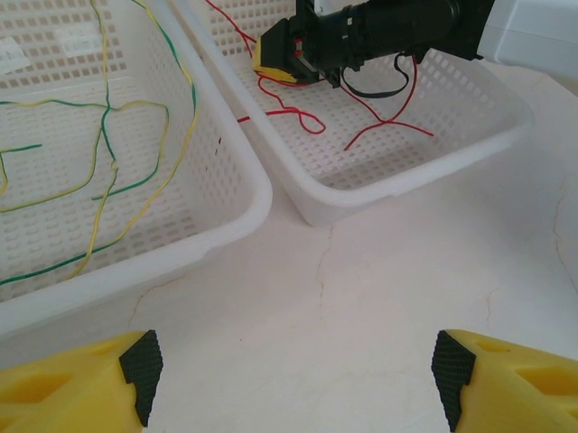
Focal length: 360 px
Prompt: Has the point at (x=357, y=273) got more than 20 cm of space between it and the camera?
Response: Yes

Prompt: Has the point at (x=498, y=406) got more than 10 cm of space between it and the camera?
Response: No

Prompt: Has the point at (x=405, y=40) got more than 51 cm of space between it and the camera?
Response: No

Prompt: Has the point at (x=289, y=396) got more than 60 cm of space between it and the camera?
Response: No

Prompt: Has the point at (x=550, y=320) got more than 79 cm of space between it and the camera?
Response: No

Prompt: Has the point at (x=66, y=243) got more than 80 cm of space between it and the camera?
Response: No

